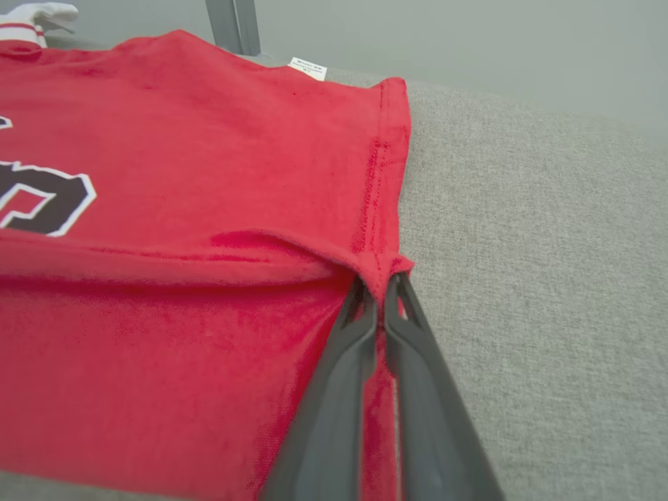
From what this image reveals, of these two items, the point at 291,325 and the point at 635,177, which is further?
the point at 635,177

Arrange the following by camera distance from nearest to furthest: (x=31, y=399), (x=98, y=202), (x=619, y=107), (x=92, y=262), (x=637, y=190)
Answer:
(x=31, y=399)
(x=92, y=262)
(x=98, y=202)
(x=637, y=190)
(x=619, y=107)

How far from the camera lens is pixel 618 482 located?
0.102 m

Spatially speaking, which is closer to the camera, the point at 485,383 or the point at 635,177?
the point at 485,383

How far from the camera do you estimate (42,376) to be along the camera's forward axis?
0.115m

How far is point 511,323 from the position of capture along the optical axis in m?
0.135

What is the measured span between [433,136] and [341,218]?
0.104 metres

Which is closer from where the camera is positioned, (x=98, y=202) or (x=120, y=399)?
(x=120, y=399)

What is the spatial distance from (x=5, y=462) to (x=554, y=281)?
20.8 centimetres

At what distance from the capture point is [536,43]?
0.459m

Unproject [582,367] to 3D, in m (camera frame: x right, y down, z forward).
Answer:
(0.098, 0.046, 0.125)

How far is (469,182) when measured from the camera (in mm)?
188

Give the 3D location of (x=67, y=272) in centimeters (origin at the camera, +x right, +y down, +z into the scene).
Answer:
(-9.6, 0.8, 13.1)

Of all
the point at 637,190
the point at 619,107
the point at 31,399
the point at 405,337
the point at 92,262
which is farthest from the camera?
the point at 619,107

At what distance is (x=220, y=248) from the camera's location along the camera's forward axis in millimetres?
135

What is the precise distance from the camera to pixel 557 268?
0.154 m

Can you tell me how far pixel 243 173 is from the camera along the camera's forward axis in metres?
0.173

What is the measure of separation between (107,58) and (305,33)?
14.69 inches

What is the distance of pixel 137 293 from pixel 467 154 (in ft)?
0.611

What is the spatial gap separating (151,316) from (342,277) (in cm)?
6.9

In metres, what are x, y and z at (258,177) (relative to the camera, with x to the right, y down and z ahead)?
(-0.036, -0.036, 0.172)

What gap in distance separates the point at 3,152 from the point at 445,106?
0.850 feet

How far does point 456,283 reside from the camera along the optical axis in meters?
0.146
